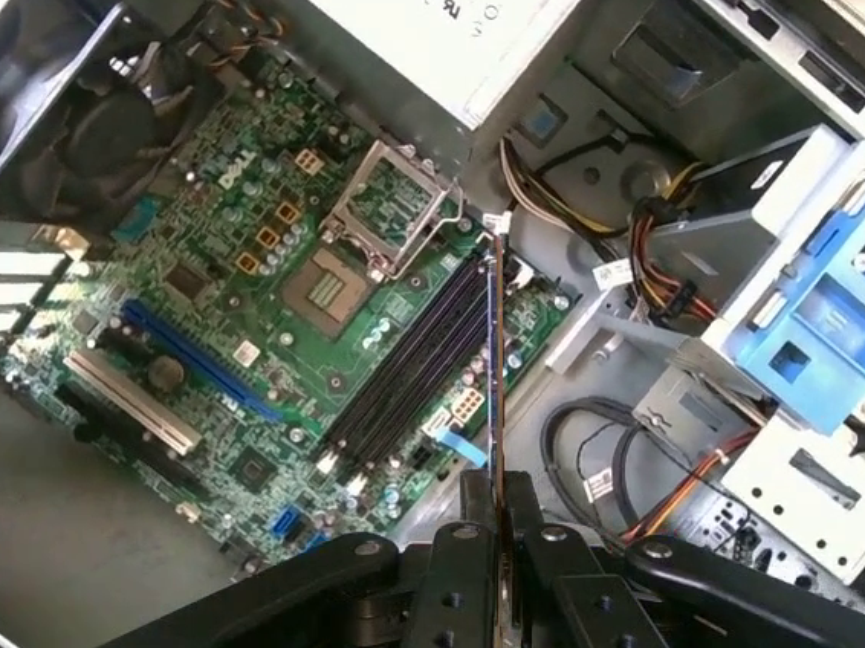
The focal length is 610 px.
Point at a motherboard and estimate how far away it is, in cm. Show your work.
Position in the image: (268, 349)
Endpoints: (170, 502), (429, 166)
Size in the image = √((429 − 170)² + (502 − 166)²) = 424 px
Physical size ≈ 24.8 cm
Depth = focal length × physical size / size in the image = 610 × 24.8 / 424 = 35.7 cm
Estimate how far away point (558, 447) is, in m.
0.37
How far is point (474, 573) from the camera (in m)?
0.10
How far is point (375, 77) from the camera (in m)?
0.24
